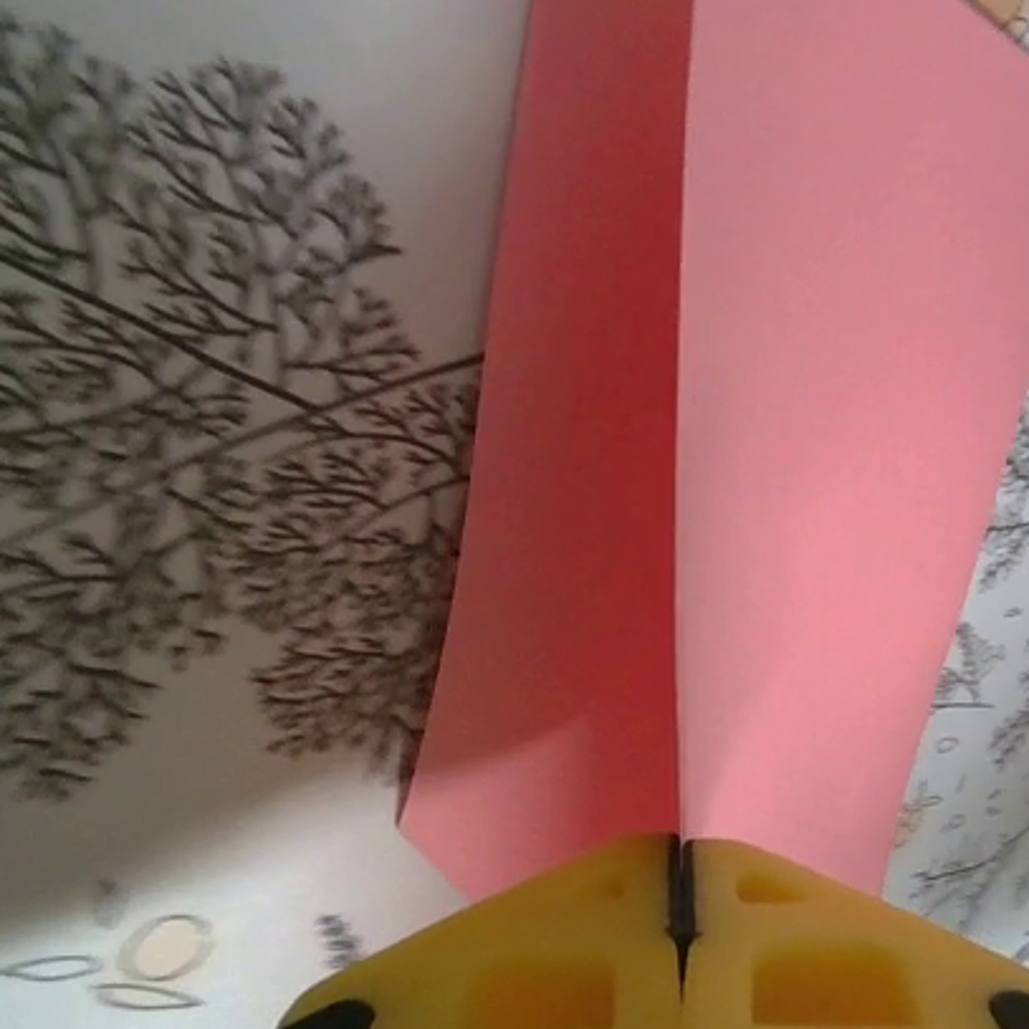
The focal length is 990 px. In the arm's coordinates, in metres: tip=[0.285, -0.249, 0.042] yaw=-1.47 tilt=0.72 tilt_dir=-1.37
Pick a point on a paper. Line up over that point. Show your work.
Paper: at (805, 375)
Where the gripper would land: (587, 814)
Gap right in the picture ≈ 0.035 m
Gap up in the picture ≈ 0.041 m
Picture right, in the arm's axes = (cos(yaw), sin(yaw)) = (cos(-1.47), sin(-1.47)) = (0.101, -0.995)
Picture up, in the arm's axes = (-sin(yaw), cos(yaw)) = (0.995, 0.101)
Move = gap right × picture right + gap up × picture up = 0.035 × (0.101, -0.995) + 0.041 × (0.995, 0.101) = (0.044, -0.031) m
Goal = tip + move = (0.285, -0.249) + (0.044, -0.031) = (0.329, -0.280) m
Length of the move = √(0.044² + (-0.031)²) = 0.054 m
Lined up already (within 0.02 m)? 0.054 ≥ 0.02, so no
